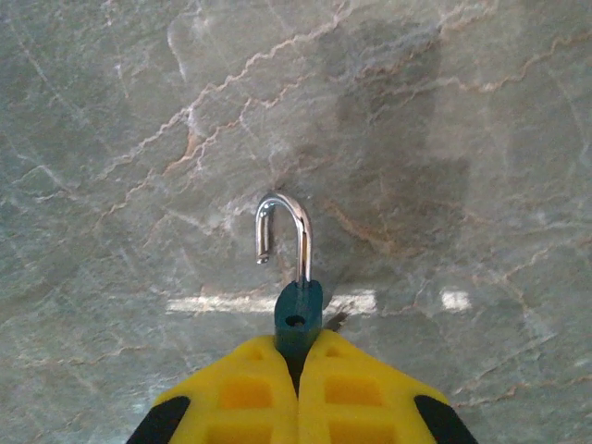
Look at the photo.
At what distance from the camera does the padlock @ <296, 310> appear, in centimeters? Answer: About 8.5 centimeters
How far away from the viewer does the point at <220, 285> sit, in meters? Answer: About 0.118 meters
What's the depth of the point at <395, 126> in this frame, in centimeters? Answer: About 9.1 centimeters
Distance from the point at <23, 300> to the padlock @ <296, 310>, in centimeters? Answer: About 12.0 centimeters
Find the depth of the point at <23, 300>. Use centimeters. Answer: About 13.9 centimeters
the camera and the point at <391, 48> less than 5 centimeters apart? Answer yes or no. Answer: No
